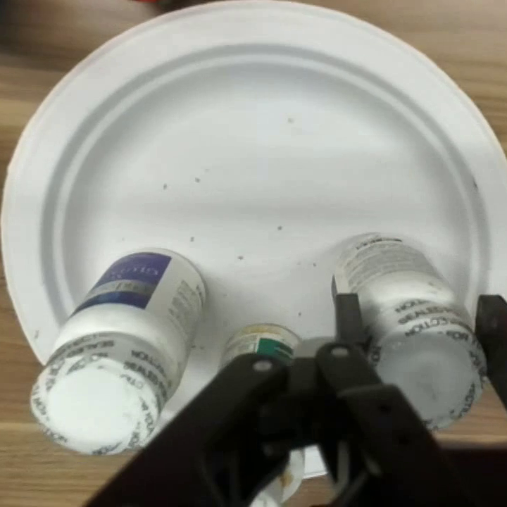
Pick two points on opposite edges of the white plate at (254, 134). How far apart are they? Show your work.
True size ≈ 20.3 cm
Opposite edges: (5, 268), (480, 114)
Size in the image = sqrt((480 - 5)^2 + (268 - 114)^2) = 499 px
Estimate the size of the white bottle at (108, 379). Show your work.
True size ≈ 8.9 cm
Opposite edges: (75, 450), (170, 251)
Size in the image = sqrt((170 - 75)^2 + (450 - 251)^2) = 221 px
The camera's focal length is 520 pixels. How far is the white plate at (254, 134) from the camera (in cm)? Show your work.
Distance from the camera = focal length * true size / size in the image = 520 * 20.3 / 499 = 21.2 cm
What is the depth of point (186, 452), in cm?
9.1
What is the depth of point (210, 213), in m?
0.230
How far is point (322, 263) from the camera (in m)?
0.240
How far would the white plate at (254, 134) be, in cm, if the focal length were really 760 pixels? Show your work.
Distance from the camera = focal length * true size / size in the image = 760 * 20.3 / 499 = 30.9 cm
